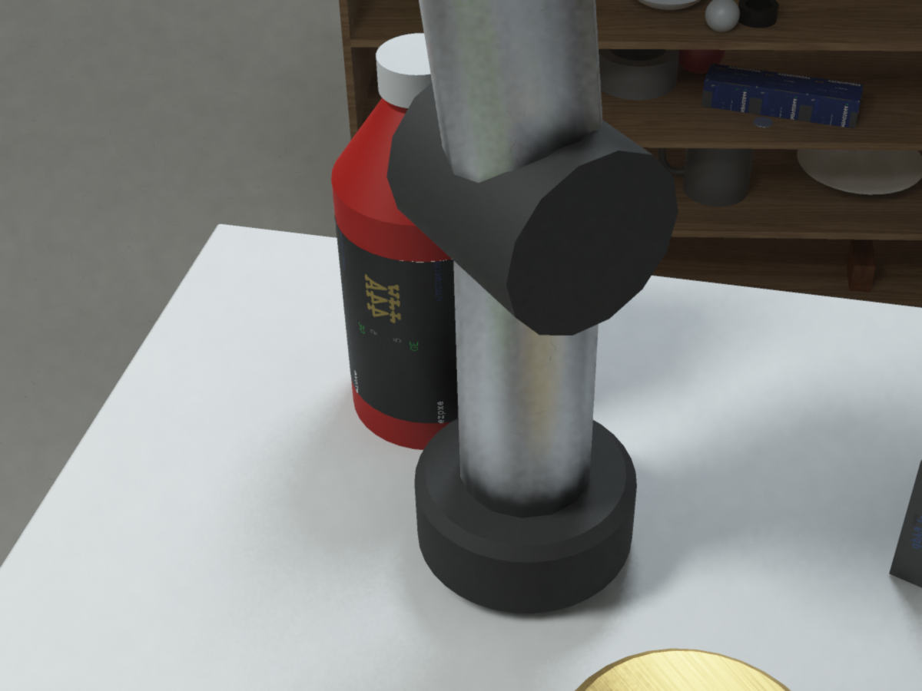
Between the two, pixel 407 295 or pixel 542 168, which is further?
pixel 407 295

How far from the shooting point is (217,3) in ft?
9.513

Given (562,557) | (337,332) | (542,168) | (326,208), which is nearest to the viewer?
(542,168)

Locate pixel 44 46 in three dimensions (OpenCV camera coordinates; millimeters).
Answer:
(-855, -615, 2766)

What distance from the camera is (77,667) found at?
0.461m

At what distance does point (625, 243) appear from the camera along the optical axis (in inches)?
15.35

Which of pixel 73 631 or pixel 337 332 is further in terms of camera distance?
pixel 337 332

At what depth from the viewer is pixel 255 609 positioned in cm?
47.9

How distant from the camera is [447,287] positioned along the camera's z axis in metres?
0.486

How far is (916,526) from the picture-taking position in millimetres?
464

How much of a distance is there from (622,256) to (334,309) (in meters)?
0.241

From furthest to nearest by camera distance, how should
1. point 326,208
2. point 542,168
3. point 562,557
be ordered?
point 326,208
point 562,557
point 542,168

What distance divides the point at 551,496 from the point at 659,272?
57.89 inches

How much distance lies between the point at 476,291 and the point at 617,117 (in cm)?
133.9

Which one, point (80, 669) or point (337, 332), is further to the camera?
point (337, 332)

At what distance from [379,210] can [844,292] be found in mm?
1494

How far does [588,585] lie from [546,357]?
0.320 ft

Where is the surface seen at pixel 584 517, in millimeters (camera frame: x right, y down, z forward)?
(42, 59, 462)

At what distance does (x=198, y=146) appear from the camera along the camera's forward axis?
8.059ft

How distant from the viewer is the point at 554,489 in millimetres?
456

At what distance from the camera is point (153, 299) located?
2111 mm

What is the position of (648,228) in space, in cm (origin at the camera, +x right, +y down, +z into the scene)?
(5.4, -3.4, 39.2)

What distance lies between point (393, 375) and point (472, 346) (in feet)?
0.320
